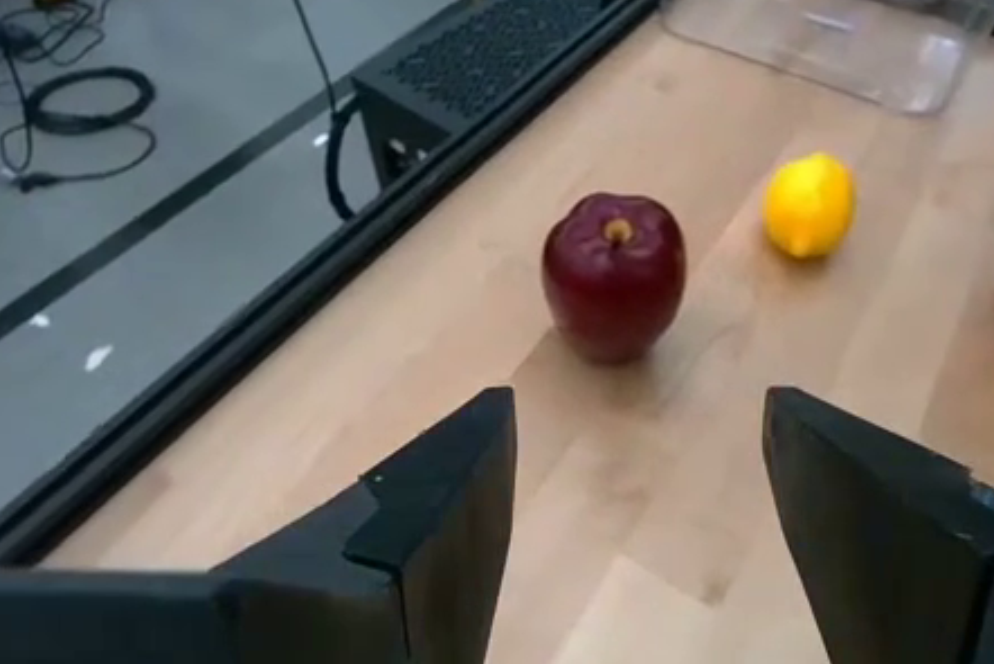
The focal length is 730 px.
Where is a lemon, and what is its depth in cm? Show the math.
Position in the image: (810, 185)
Opposite edges: (808, 156), (808, 255)
Size in the image = 255 - 156 = 99 px
Actual size ≈ 5.8 cm
Depth = focal length × actual size / size in the image = 730 × 5.8 / 99 = 42.8 cm
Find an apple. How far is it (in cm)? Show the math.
Position in the image: (610, 273)
Opposite edges: (613, 196), (613, 361)
Size in the image = 361 - 196 = 165 px
Actual size ≈ 8.0 cm
Depth = focal length × actual size / size in the image = 730 × 8.0 / 165 = 35.4 cm
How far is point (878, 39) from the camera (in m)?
0.503
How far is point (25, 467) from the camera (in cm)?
125.2
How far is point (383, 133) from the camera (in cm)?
105.4
